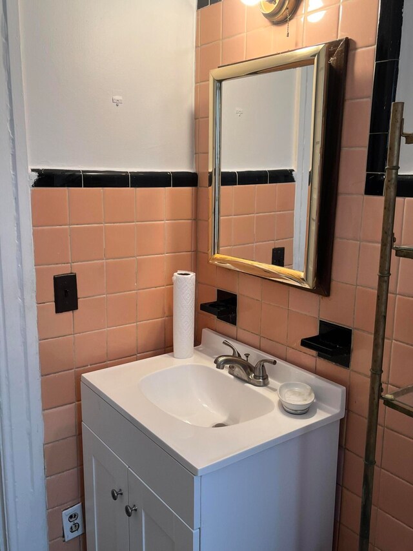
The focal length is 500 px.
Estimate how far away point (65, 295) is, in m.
1.482
